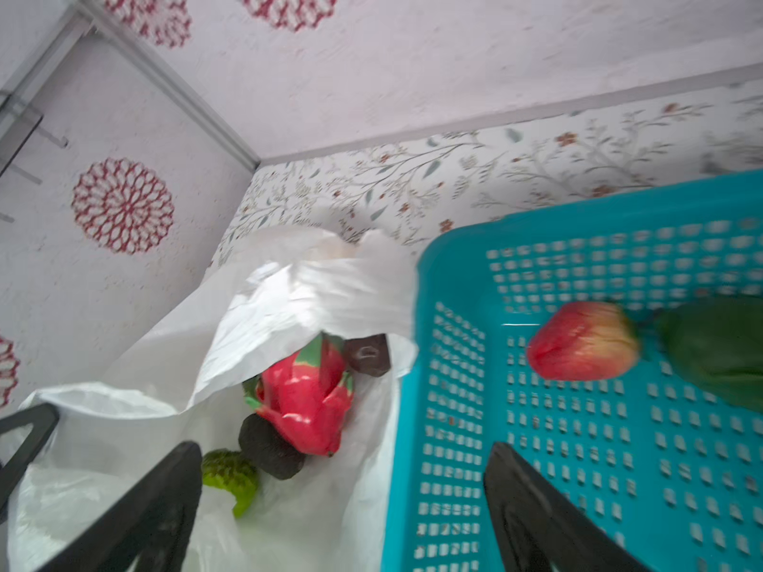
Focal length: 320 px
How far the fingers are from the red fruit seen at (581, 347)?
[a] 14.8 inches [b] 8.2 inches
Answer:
[b]
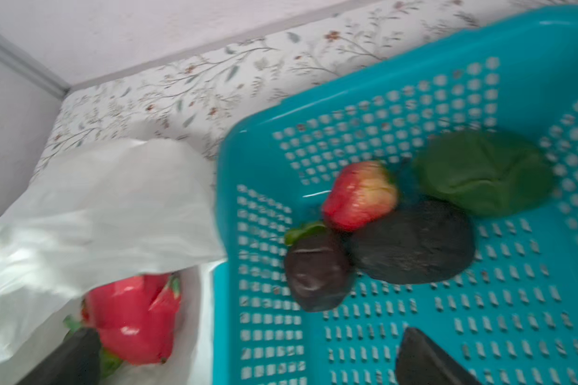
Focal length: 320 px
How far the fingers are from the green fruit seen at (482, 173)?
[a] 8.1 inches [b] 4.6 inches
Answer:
[a]
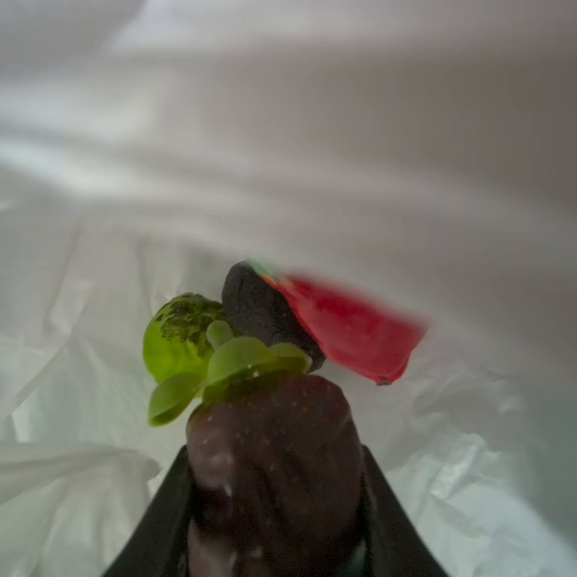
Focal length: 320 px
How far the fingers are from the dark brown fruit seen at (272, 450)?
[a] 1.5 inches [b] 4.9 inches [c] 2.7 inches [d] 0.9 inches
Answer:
[d]
